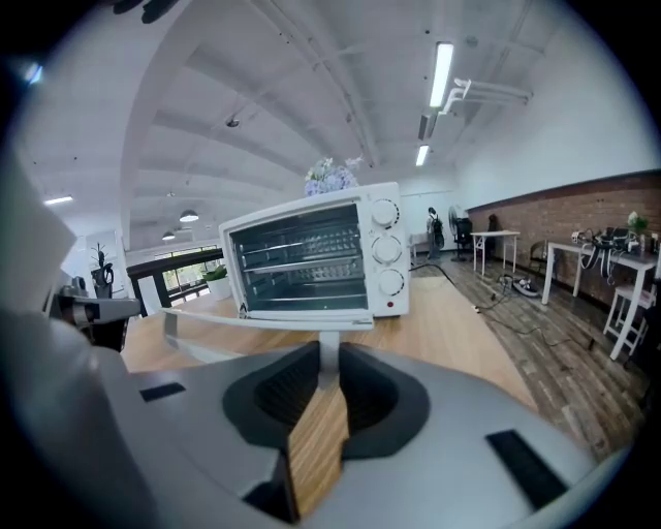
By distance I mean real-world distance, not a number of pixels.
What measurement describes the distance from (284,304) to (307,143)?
4.45 metres

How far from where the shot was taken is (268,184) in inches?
217.89

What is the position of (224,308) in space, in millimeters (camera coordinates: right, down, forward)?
(-425, 167, 532)

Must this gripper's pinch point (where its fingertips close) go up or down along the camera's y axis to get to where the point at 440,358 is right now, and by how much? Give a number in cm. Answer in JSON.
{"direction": "down", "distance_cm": 8.4}

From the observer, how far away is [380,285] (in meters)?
0.28

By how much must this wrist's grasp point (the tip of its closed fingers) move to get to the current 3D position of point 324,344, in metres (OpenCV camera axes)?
(0.002, 0.004, 0.000)

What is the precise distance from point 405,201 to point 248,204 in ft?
21.30

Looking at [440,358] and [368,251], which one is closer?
[440,358]

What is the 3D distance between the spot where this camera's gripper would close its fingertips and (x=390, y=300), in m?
0.21

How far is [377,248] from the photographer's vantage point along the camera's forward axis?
0.27 m

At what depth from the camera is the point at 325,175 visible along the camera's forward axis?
0.993 ft

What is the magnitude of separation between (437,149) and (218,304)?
588.0 cm

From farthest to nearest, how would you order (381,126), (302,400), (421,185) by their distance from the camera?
(421,185)
(381,126)
(302,400)

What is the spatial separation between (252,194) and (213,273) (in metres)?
6.60

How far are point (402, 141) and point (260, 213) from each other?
530.1 cm

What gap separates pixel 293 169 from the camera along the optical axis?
16.597 feet

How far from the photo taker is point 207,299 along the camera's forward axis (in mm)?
689

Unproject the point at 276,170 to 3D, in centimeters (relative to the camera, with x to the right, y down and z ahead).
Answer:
(-194.6, -331.7, 475.2)

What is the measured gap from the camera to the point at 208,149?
266.2 centimetres

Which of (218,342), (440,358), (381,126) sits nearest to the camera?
(440,358)

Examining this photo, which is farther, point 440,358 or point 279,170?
point 279,170

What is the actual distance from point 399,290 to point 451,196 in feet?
20.64

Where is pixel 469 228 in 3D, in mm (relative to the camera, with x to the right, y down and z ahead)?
(4368, -1188, 3930)

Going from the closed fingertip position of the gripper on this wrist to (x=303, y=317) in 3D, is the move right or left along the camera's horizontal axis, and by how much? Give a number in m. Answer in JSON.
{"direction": "left", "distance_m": 0.058}

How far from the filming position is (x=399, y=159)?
4734 millimetres

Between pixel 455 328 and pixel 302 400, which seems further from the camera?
pixel 455 328

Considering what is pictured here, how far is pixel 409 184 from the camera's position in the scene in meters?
4.85
